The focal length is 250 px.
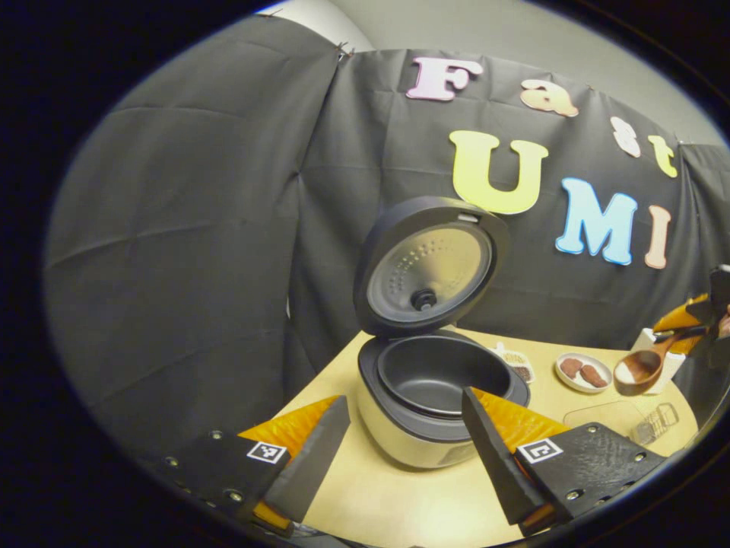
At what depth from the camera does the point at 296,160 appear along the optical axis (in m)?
0.82

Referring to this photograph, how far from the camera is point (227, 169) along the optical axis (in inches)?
23.36

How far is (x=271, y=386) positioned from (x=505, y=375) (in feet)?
2.79

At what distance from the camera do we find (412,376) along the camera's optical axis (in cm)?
42.8

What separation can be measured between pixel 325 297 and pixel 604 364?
1066 millimetres

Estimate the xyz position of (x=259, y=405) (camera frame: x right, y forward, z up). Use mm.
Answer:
(-441, 762, -567)

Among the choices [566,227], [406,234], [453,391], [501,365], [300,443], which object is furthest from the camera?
[566,227]

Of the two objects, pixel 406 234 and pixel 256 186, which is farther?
pixel 256 186

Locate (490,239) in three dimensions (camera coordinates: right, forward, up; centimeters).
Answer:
(18.7, 32.9, 6.2)

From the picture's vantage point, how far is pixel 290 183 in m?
0.83

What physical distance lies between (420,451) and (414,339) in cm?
22.9

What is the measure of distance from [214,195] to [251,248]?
0.767 feet

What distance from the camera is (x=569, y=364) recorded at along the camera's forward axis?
48.9cm

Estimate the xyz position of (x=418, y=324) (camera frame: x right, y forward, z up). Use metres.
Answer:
(0.095, 0.420, -0.104)

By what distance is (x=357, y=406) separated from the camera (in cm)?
40.7

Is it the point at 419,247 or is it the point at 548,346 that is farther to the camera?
the point at 548,346

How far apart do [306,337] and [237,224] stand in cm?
62.6

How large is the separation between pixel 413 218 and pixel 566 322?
2.786 ft

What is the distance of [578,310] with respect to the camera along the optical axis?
642 millimetres

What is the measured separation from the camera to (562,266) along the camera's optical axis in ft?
2.13

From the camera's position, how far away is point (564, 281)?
2.143 ft

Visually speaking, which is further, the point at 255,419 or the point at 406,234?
the point at 255,419

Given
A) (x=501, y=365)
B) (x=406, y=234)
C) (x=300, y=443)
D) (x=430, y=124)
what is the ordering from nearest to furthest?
(x=300, y=443), (x=406, y=234), (x=501, y=365), (x=430, y=124)
